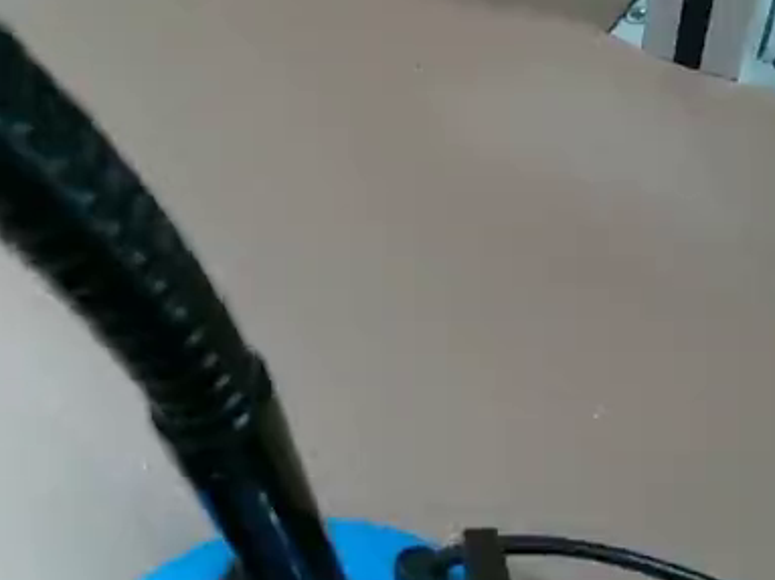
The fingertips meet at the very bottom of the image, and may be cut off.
Q: In your own frame, how far and which ways do you need to move to touch the gooseneck at pixel (x=75, y=263)? A rough figure will do.
A: In the tool frame, the gooseneck at pixel (x=75, y=263) is offset from the fingertips by 1 cm left, 7 cm up and 9 cm back.
